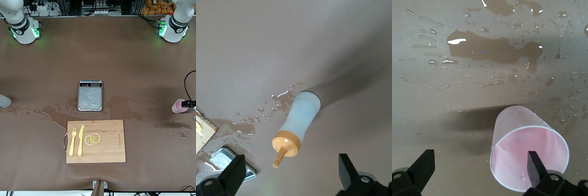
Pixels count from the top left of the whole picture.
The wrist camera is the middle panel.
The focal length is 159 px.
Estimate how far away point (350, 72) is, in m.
0.345
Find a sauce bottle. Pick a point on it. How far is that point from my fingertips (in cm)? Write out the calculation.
Where the fingertips would meet: at (292, 156), depth ≈ 16.4 cm
Sauce bottle: at (299, 118), depth ≈ 33.5 cm
Forward = object depth − fingertip depth = 33.5 − 16.4 = 17.1 cm
Right of the fingertips ≈ 0.4 cm
Down from the fingertips ≈ -1.8 cm
Distance = √(forward² + right² + down²) = √(17.1² + 0.4² + (-1.8)²) = 17.2 cm
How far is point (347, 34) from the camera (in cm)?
30.6
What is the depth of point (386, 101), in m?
0.355
